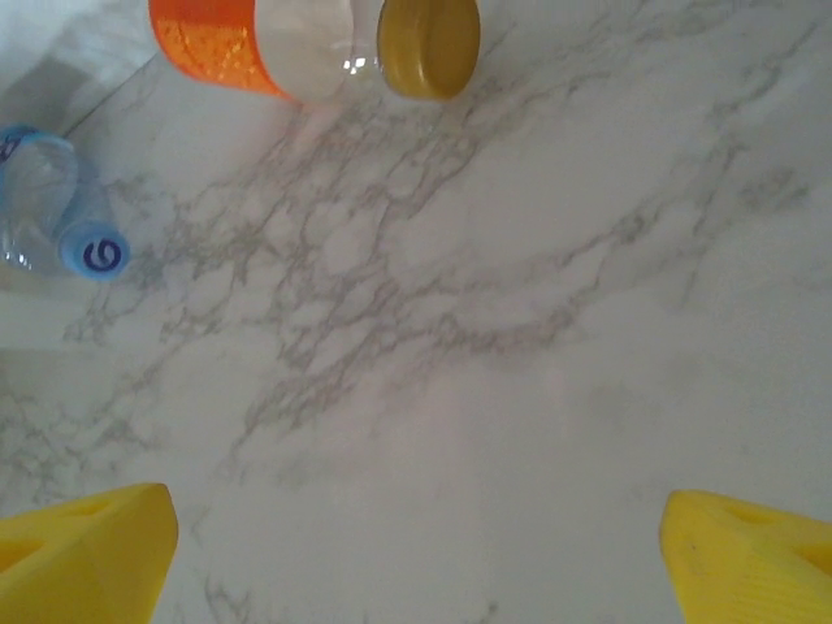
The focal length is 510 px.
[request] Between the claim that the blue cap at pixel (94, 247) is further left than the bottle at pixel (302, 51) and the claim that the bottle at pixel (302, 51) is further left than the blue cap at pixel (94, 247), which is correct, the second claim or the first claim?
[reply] the first claim
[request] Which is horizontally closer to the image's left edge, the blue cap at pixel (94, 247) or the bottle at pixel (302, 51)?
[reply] the blue cap
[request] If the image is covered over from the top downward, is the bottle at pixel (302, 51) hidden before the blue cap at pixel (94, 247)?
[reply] yes
